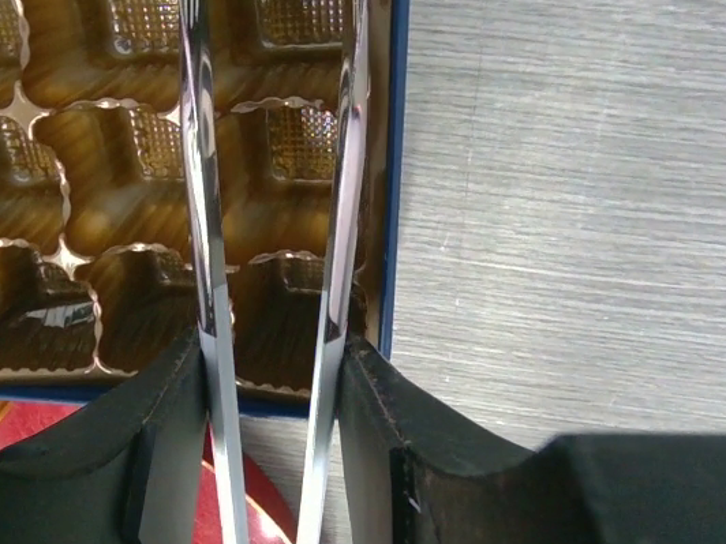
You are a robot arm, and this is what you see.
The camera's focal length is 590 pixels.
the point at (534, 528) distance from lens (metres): 0.043
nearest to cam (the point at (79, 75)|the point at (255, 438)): point at (79, 75)
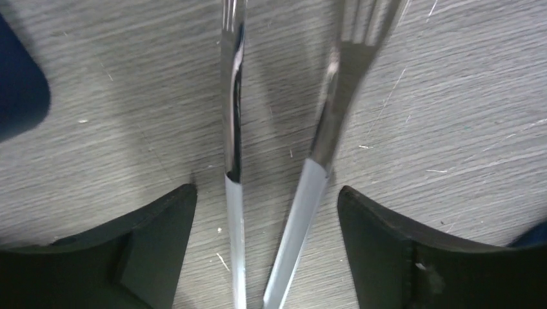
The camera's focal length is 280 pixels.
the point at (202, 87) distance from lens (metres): 0.133
